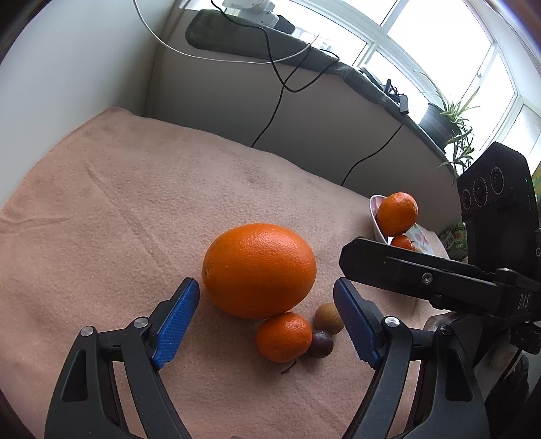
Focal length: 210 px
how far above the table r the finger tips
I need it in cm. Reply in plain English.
The tips are 2.9 cm up.
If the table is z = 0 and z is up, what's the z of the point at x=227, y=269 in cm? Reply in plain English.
It's 4.2 cm up.
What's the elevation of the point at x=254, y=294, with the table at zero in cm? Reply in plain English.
Its height is 3.9 cm.
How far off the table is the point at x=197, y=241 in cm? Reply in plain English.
It's 0.0 cm up.
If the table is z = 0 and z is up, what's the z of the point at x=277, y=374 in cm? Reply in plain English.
Its height is 0.0 cm.
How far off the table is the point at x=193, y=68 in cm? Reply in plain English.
Its height is 6.2 cm.
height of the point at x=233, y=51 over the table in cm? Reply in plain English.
It's 11.8 cm up.
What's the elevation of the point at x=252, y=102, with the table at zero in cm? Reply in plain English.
Its height is 3.1 cm.
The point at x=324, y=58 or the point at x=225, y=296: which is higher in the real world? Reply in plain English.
It's the point at x=324, y=58.
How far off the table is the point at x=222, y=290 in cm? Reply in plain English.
Its height is 3.4 cm.
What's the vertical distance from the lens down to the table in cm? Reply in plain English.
The camera is at 13.9 cm.
